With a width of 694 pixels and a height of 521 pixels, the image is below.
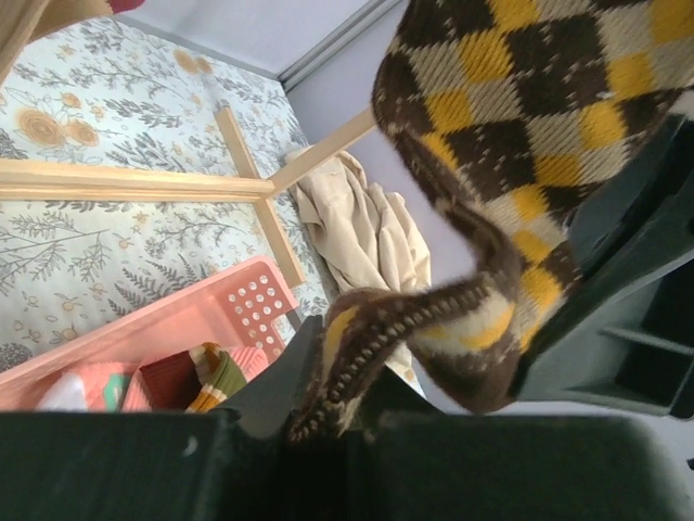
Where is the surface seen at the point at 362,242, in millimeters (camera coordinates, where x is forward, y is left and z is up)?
(732, -24, 28)

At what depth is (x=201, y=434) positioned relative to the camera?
3.4 centimetres

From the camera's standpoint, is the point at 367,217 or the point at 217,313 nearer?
the point at 217,313

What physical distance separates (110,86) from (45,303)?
281mm

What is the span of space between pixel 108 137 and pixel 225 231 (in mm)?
163

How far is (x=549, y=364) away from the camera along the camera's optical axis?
0.127m

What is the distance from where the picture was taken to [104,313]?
396 millimetres

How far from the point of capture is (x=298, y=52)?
89.0 cm

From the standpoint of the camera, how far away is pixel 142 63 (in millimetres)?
583

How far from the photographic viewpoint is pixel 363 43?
878 mm

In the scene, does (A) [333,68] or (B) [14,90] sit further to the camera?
(A) [333,68]

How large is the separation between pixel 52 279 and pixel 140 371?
0.105m

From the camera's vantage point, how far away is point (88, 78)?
0.498 meters

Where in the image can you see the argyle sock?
(527, 121)

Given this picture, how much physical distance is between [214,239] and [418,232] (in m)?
0.387

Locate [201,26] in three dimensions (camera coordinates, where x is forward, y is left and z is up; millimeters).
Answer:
(699, 221, 353)

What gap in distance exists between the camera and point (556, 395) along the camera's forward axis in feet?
0.445

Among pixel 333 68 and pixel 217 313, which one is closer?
pixel 217 313
